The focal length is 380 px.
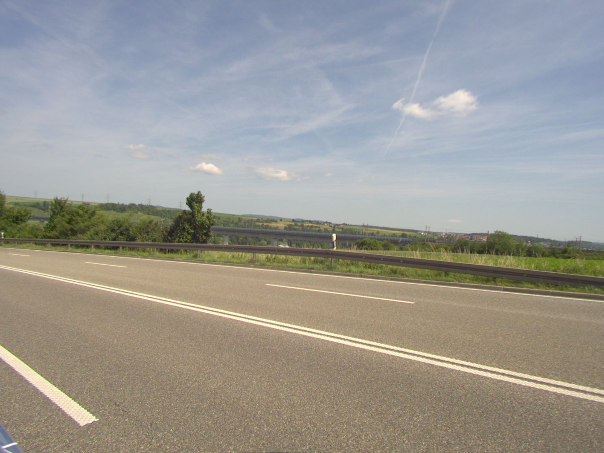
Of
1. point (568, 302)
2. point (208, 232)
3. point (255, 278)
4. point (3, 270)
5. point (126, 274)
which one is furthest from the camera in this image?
point (208, 232)

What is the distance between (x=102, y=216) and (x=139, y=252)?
35.2 feet

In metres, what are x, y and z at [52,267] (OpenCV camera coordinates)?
(-10.90, 1.75, 15.78)

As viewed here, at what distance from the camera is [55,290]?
9.33m

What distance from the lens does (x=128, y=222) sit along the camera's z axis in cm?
2921

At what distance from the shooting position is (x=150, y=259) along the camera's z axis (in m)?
20.1

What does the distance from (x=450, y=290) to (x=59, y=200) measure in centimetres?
3963

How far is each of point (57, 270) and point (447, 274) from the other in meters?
14.4

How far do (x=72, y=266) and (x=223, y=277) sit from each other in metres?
8.74

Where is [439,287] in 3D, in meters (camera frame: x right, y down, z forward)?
(3.71, 1.59, 10.46)

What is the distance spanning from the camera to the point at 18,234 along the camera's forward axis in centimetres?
4117

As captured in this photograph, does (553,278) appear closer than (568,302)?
No

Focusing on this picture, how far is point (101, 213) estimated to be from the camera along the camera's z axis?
33.9m

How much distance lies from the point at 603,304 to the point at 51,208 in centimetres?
4323

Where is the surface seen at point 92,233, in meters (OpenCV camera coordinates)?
(-17.37, 0.55, 30.10)

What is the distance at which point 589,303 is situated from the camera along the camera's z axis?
26.6 feet

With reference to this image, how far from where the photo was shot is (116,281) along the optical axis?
1112 cm

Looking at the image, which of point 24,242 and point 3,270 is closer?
point 3,270

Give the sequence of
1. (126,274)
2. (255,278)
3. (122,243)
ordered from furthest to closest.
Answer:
(122,243), (126,274), (255,278)

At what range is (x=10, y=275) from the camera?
12.5m

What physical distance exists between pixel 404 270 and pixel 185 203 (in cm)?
1566

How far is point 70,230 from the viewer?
33156 millimetres

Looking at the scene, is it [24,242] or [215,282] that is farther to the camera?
[24,242]
